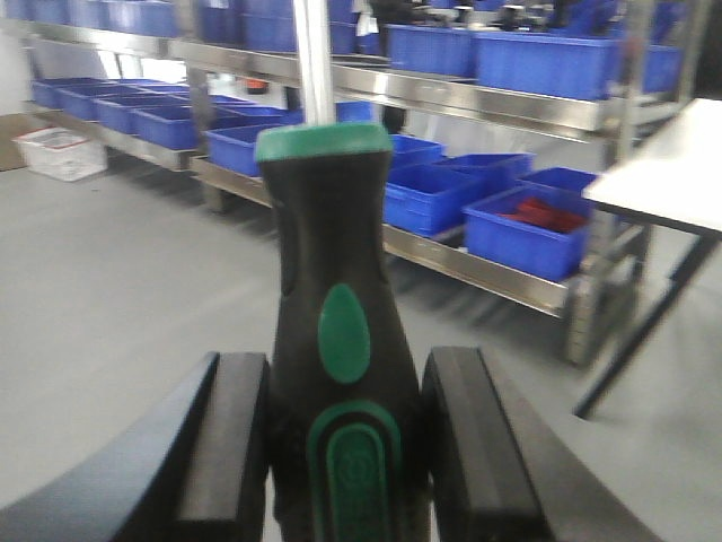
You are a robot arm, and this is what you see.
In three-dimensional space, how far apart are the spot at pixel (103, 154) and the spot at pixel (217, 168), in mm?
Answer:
roughly 1387 millimetres
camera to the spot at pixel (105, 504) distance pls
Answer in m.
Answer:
roughly 0.068 metres
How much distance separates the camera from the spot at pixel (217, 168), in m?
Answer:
roughly 2.555 metres
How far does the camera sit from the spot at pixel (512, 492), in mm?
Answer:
roughly 76 millimetres
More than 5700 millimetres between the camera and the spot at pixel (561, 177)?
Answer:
no
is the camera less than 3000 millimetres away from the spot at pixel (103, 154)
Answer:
no
